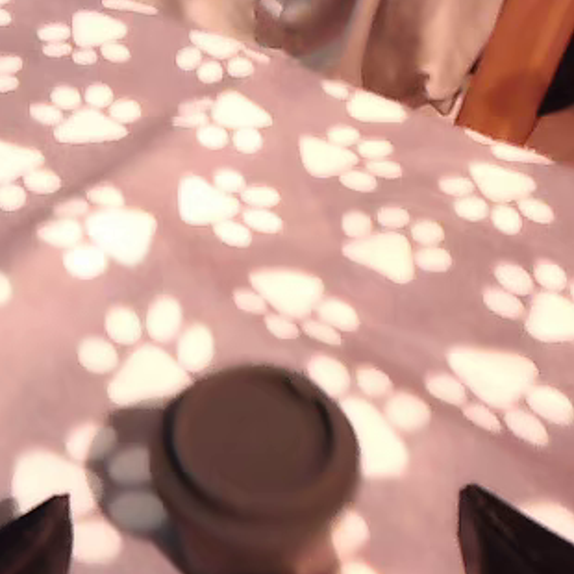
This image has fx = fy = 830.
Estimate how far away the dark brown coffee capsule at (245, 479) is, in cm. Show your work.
Real size ≈ 3.4 cm
Opposite edges: (164, 511), (356, 437)
Apparent size = √((356 - 164)² + (511 - 437)²) = 206 px
Depth = focal length · real size / apparent size = 830 · 3.4 / 206 = 13.7 cm
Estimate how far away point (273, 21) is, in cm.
46.4
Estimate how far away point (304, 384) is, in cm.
14.5
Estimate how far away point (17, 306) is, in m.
0.205
